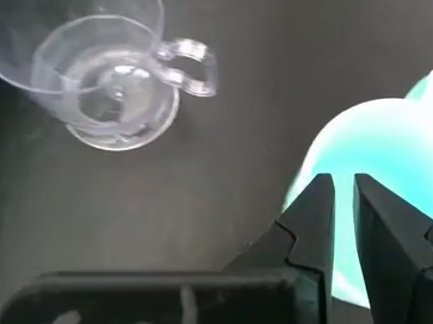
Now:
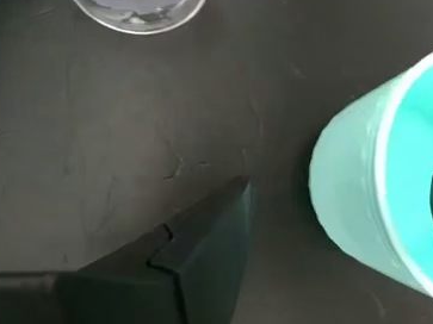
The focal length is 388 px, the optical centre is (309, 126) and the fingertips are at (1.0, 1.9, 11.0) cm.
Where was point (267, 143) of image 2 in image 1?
[246, 217]
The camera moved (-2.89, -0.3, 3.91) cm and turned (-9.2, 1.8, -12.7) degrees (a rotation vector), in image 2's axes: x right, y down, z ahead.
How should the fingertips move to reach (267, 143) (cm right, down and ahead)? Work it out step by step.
Match in image 1: (246, 217)
Lens distortion: small
Corrected for the turn = (246, 217) rotated by (9.2, -1.8, 12.7) degrees = (224, 137)
Parallax in x = 224 - 267 = -43 px
Pixels from centre = 224 - 309 = -85 px
Depth = (focal length · move right - pixels from centre · move ahead) / parallax = (388 · (-2.89) - (-85) · 3.91) / (-43) = (-1121.32 - (-332.35)) / (-43) = -788.97 / (-43) = 18.3 cm
Right of the camera = (x - centre x) · depth / focal length = (267 - 309) · 18.3 / 388 = -2.0 cm
Down from the camera = (y - centre y) · depth / focal length = (143 - 126) · 18.3 / 388 = 0.8 cm
From the fingertips = (right, down, depth) - fingertips = (-2.0, 0.8, 18.3) - (1.0, 1.9, 11.0) = (-3.0, -1.1, 7.3) cm
If I closed now, would that point be between the fingertips? no
